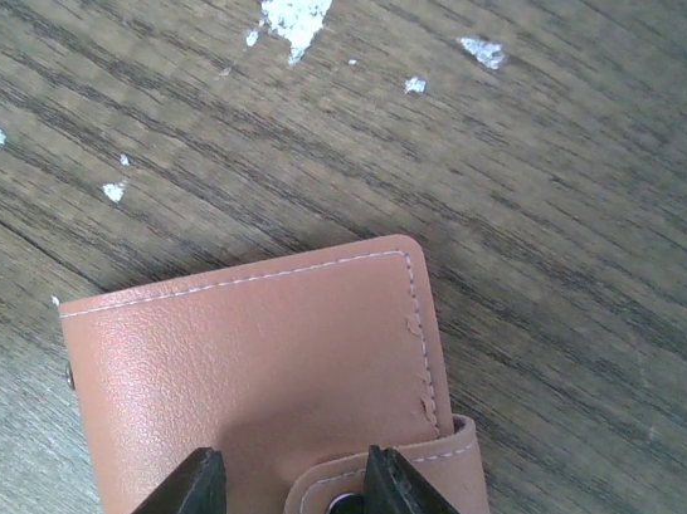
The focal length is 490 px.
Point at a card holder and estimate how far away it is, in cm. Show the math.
Position in the image: (291, 363)
Opposite edges: (97, 477), (449, 403)
Apparent size = sqrt((449 - 97)^2 + (477 - 403)^2) = 360 px
True size: about 7.4 cm
Distance = focal length * true size / apparent size = 490 * 7.4 / 360 = 10.1 cm
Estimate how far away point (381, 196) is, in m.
0.112
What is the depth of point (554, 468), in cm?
11.1
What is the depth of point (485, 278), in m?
0.111
